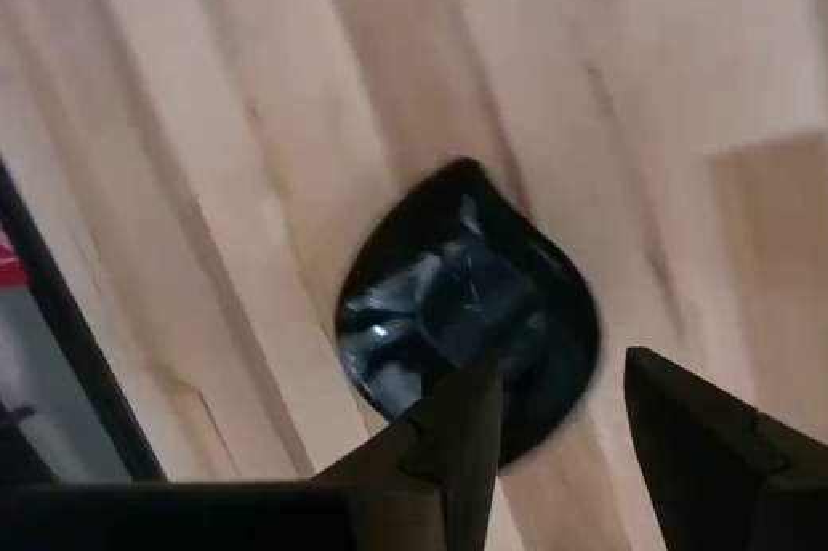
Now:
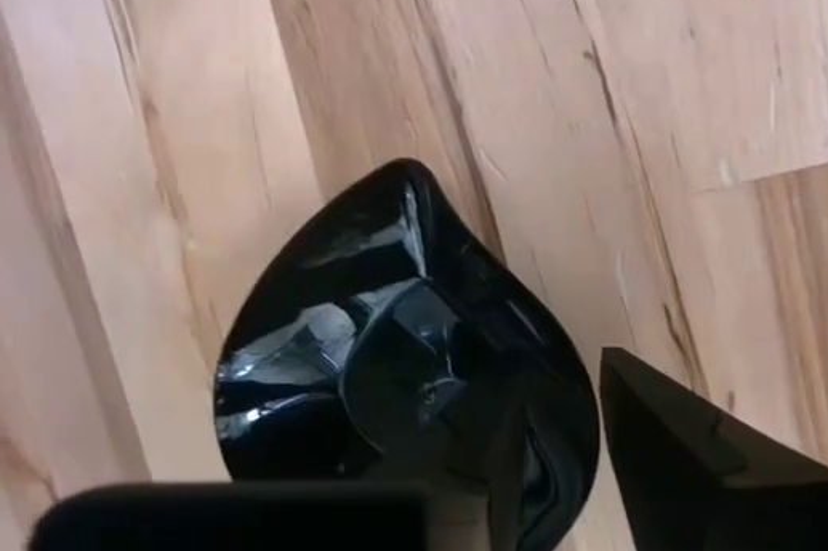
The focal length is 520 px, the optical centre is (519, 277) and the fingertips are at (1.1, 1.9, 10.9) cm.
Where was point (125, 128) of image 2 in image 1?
[236, 130]
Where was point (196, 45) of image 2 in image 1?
[285, 62]
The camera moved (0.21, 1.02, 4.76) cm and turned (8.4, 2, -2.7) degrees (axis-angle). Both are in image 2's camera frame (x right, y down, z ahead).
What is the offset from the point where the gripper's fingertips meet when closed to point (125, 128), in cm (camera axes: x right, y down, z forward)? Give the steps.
Same point in image 1: (236, 130)
Lens distortion: small
Corrected for the turn = (236, 130) rotated by (-8.4, -2, 2.7) degrees = (227, 194)
Parallax in x = 227 - 125 = 102 px
Pixels from centre = 227 - 519 = -292 px
Depth = (focal length · move right - pixels from centre · move ahead) / parallax = (520 · 0.21 - (-292) · 4.76) / 102 = (109.2 - (-1389.92)) / 102 = 1499.12 / 102 = 14.7 cm
Right of the camera ≈ -11.3 cm
Down from the camera ≈ -4.3 cm
From the fingertips = (right, down, depth) - fingertips = (-11.3, -4.3, 14.7) - (1.1, 1.9, 10.9) = (-12.4, -6.2, 3.8) cm
Between the fingers? no
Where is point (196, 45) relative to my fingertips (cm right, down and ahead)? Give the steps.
Same point in image 1: (285, 62)
Lens distortion: small
Corrected for the turn = (285, 62) rotated by (-8.4, -2, 2.7) degrees = (283, 134)
Parallax in y = 134 - 45 = 89 px
Pixels from centre = 134 - 277 = -143 px
Depth = (focal length · move down - pixels from centre · move ahead) / parallax = (520 · 1.02 - (-143) · 4.76) / 89 = (530.4 - (-680.68)) / 89 = 1211.08 / 89 = 13.6 cm
Right of the camera ≈ -8.6 cm
Down from the camera ≈ -6.1 cm
From the fingertips = (right, down, depth) - fingertips = (-8.6, -6.1, 13.6) - (1.1, 1.9, 10.9) = (-9.7, -8.0, 2.7) cm
Between the fingers? no
